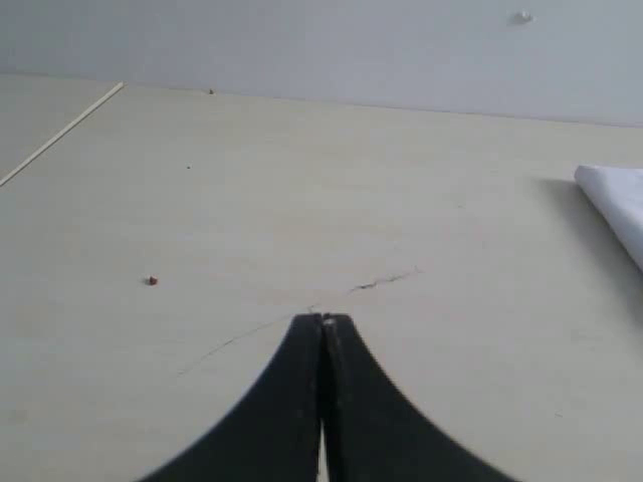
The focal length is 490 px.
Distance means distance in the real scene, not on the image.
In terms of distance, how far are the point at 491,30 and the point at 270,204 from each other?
35.3cm

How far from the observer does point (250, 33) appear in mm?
641

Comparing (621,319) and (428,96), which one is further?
(428,96)

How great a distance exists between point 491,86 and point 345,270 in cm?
37.7

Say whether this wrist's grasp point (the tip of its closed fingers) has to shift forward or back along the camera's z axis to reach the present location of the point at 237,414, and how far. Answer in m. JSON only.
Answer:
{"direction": "back", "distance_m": 0.045}

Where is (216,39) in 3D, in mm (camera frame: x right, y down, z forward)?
(-135, -235, 652)

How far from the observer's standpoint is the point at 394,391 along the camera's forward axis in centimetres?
8.3

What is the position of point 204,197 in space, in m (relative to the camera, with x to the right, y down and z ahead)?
(-0.112, -0.021, 0.481)

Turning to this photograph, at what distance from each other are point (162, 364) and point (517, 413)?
22.4 cm

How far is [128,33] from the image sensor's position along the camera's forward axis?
0.666 m

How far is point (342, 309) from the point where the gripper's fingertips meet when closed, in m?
0.250

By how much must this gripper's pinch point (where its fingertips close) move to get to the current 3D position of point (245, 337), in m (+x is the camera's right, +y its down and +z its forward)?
(-0.053, 0.050, 0.222)

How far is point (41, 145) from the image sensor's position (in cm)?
55.6

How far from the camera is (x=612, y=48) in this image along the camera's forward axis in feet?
1.936

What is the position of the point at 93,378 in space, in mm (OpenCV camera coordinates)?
(-141, 100, 313)

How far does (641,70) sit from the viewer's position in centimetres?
60.0

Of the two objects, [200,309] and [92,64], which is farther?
[92,64]

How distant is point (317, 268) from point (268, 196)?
116mm

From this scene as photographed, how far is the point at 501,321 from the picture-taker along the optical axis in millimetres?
361

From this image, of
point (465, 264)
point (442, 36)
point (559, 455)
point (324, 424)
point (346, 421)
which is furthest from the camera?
point (442, 36)

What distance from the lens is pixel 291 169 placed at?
0.532 meters

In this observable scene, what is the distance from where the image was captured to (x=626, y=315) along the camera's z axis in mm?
369

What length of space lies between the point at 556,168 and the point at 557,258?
0.546 feet

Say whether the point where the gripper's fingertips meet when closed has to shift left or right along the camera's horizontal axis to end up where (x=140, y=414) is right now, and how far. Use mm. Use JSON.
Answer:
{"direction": "left", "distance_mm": 107}

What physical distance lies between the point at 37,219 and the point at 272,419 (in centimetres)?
44.5

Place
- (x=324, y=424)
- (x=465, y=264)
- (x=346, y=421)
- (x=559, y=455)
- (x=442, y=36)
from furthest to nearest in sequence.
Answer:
(x=442, y=36) > (x=465, y=264) > (x=559, y=455) > (x=324, y=424) > (x=346, y=421)

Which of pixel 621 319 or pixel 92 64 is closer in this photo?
pixel 621 319
